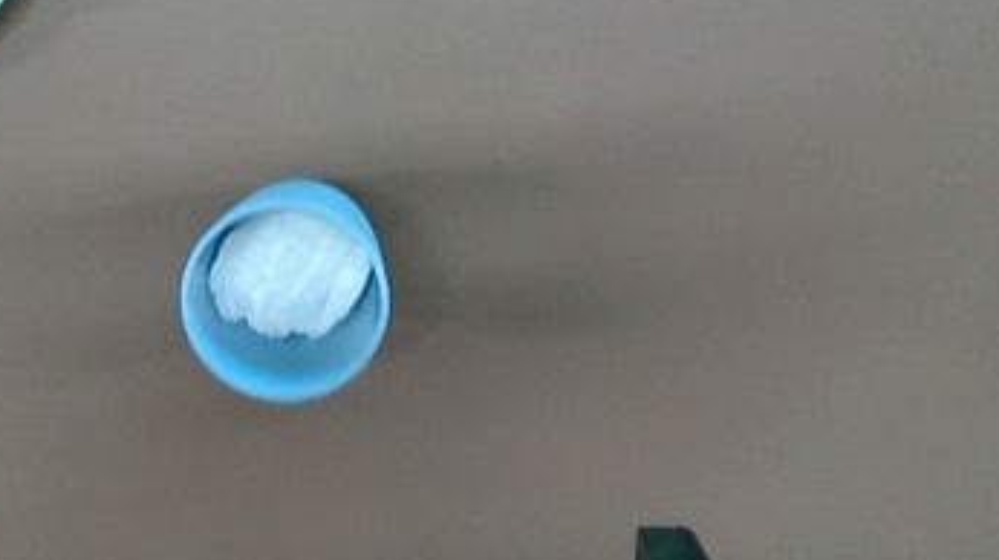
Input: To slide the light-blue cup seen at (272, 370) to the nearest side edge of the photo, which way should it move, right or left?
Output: Left.
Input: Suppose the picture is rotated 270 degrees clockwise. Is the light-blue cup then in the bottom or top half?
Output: Bottom.
